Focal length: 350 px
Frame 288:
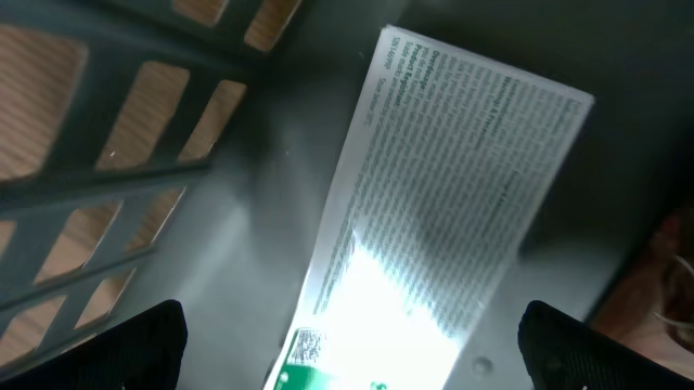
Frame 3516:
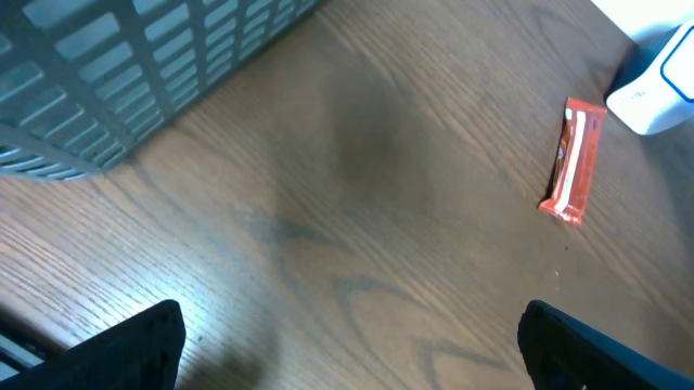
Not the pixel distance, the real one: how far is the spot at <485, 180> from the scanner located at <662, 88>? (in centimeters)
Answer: 27.0
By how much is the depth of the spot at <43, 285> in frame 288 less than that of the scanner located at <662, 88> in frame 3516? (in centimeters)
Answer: 36.3
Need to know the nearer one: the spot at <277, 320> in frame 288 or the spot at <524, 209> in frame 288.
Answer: spot at <524, 209> in frame 288
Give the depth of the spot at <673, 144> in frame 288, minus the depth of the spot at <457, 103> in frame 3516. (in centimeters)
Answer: -32.6
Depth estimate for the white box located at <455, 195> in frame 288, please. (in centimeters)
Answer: 11.2
